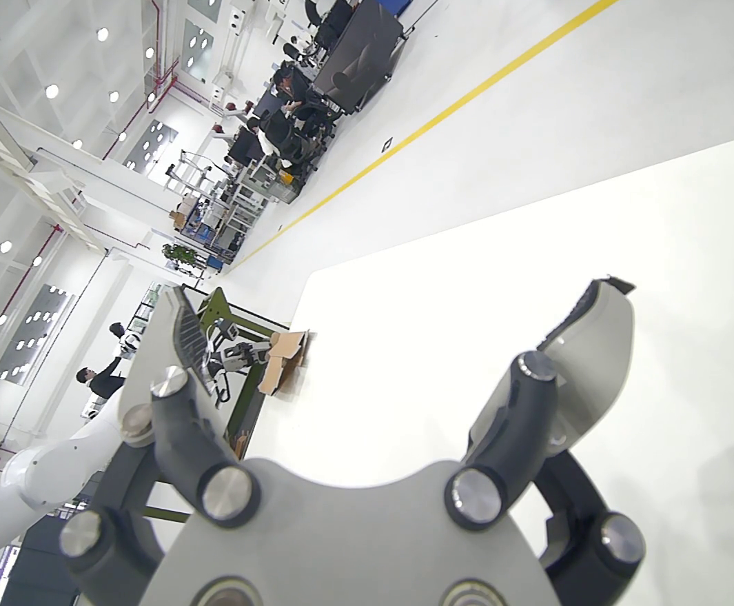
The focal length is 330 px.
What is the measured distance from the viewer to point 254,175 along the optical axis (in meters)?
3.002

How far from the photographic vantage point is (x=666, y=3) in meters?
0.923

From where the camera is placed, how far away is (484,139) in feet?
4.688

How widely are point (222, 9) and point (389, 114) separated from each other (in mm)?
4310

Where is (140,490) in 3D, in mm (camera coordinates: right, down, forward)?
(-52, 43, 77)

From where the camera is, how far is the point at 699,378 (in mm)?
200

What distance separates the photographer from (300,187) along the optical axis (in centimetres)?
324.3

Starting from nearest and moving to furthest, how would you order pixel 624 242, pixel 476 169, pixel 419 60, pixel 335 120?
pixel 624 242, pixel 476 169, pixel 419 60, pixel 335 120

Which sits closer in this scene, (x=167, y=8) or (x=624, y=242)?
(x=624, y=242)

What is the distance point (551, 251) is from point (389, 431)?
29.2 cm

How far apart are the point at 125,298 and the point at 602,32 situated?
619.7 centimetres

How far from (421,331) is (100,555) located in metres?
0.417

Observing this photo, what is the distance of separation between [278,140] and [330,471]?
2.886m

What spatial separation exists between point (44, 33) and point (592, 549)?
18.645 ft

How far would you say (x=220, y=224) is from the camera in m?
4.013

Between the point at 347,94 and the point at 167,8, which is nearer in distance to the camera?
the point at 347,94

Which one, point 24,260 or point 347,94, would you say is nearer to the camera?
point 347,94

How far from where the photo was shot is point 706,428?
7.47 inches

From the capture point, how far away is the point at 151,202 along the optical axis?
13.214 feet

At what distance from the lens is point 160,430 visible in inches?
2.83

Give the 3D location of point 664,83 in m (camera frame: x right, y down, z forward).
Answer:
(0.948, -0.686, 0.870)

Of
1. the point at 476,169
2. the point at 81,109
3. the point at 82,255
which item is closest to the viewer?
the point at 476,169

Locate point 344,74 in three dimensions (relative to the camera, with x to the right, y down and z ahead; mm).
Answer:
(-188, -1857, 2430)
